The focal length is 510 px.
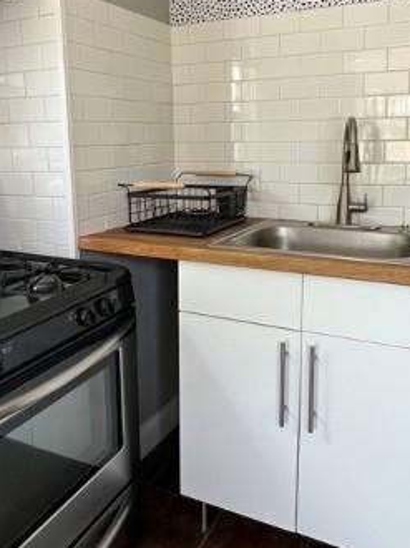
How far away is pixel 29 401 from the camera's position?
3.61 ft

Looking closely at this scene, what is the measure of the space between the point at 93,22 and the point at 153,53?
363 millimetres

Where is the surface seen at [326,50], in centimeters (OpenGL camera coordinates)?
(43, 80, -173)

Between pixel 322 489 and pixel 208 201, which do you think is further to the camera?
pixel 208 201

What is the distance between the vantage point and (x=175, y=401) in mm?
2228

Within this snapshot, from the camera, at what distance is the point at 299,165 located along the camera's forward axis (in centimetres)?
187

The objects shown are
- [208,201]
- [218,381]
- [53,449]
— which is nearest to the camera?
[53,449]

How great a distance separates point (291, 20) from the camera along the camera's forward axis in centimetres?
176

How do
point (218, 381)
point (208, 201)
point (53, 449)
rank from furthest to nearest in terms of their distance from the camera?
point (208, 201) → point (218, 381) → point (53, 449)

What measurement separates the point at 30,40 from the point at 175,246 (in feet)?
2.50

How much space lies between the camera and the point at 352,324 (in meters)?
1.32

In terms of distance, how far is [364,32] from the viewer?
1662mm

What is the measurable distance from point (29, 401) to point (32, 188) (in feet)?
2.49

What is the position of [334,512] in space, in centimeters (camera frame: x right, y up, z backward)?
(36, -64, -149)

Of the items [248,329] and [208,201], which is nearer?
[248,329]

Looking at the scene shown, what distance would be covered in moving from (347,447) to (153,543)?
28.6 inches

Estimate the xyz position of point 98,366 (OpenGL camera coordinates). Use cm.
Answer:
(-27, -22, -134)

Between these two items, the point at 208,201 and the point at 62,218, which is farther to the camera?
the point at 208,201

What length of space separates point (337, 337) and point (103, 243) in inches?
28.9

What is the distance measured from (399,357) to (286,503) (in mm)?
577

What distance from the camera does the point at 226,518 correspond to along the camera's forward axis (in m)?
1.82

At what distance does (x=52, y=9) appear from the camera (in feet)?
4.68

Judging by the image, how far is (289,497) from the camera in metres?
1.54
